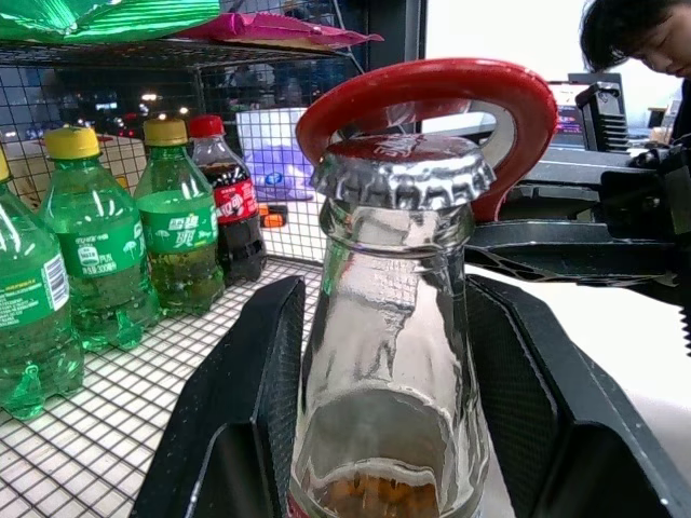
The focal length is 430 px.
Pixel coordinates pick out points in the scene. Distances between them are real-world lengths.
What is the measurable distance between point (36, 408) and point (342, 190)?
27.7cm

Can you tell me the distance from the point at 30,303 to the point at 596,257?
0.876ft

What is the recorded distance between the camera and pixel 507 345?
75mm

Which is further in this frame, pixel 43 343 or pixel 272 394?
pixel 43 343

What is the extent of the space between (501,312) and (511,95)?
38mm

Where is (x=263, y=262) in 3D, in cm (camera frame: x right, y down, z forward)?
(-8.2, 0.0, 43.0)

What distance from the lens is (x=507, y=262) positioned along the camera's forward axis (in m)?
0.12

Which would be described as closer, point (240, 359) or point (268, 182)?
point (240, 359)

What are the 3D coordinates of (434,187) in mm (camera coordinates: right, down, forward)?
(15, -13, 71)

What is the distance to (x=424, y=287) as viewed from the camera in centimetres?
8.1

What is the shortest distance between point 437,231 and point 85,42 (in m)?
0.16

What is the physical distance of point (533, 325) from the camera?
0.238 ft

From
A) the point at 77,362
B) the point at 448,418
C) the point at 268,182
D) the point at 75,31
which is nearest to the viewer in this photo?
the point at 448,418

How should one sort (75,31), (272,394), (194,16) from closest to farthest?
(272,394) < (75,31) < (194,16)

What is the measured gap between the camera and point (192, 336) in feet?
1.11

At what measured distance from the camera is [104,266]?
0.28m

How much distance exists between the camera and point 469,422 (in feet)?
0.30

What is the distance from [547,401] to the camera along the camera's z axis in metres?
0.06

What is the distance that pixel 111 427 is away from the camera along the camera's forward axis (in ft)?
0.82

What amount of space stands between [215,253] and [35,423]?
6.68 inches

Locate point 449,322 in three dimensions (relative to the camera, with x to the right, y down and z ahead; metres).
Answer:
(0.021, 0.012, 0.085)

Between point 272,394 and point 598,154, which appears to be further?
point 598,154

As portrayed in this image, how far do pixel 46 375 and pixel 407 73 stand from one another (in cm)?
28.4
